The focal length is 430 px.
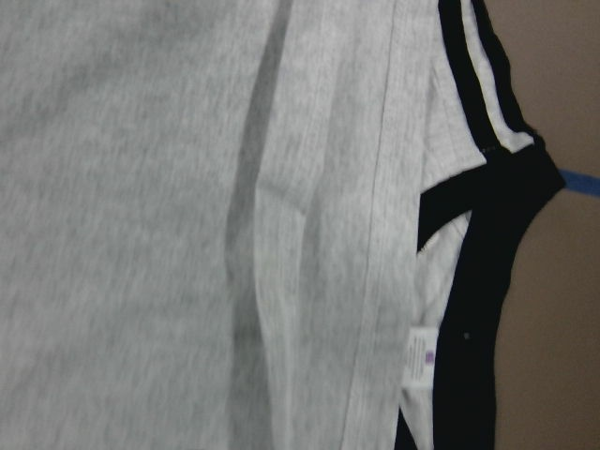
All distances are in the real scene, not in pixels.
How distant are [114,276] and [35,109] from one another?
0.072 m

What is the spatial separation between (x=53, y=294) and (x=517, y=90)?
0.226 metres

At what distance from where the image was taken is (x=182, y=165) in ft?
0.576

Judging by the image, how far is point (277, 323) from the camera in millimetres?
177

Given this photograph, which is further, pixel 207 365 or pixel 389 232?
pixel 389 232

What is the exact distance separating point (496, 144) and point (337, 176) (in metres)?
0.082

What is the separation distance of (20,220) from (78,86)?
0.186ft

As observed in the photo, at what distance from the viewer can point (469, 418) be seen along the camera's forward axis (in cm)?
18.9

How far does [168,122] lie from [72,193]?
0.046 m

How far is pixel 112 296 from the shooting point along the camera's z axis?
0.543ft

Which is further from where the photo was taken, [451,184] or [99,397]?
[451,184]

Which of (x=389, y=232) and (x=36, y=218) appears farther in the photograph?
(x=389, y=232)

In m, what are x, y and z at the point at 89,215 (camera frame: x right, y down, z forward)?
(-0.081, -0.003, 0.166)

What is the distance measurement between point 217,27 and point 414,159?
0.343 ft

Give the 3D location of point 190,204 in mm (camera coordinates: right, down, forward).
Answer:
(-45, -8, 175)

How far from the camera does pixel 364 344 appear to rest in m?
0.181

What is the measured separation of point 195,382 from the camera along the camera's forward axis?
16.9 cm

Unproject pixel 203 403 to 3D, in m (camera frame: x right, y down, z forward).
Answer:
(-0.038, 0.070, 0.169)

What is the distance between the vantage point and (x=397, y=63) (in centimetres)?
20.1

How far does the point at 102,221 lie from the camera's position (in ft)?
0.547

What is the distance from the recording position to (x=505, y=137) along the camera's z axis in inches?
8.27
